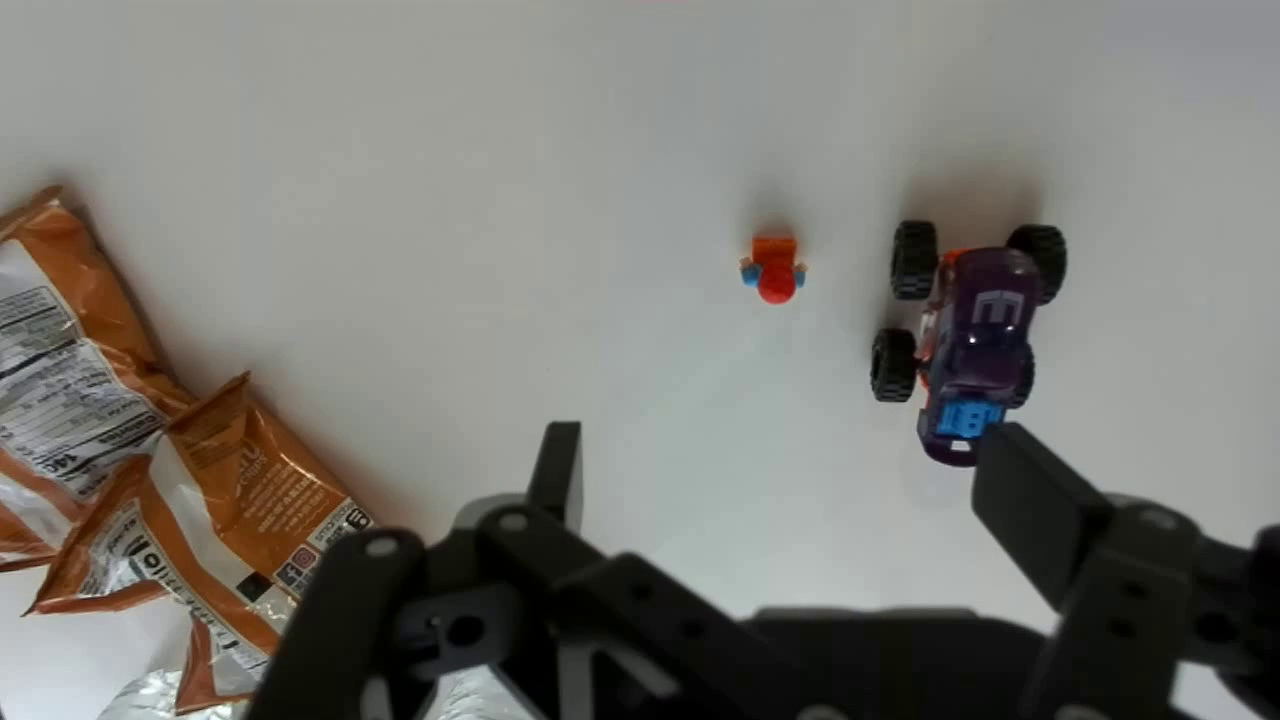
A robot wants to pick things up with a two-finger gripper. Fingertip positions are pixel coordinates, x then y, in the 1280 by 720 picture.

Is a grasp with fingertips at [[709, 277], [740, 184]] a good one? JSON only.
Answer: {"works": false, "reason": "misses"}

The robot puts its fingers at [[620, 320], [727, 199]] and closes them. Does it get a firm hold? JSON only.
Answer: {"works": false, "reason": "misses"}

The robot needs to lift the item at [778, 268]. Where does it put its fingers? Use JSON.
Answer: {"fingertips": [[760, 311], [792, 222]]}

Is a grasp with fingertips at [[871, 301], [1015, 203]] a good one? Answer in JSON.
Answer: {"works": true}

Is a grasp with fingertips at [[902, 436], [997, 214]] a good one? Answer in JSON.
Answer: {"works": true}

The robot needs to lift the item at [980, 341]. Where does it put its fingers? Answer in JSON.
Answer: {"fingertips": [[833, 333], [1049, 325]]}

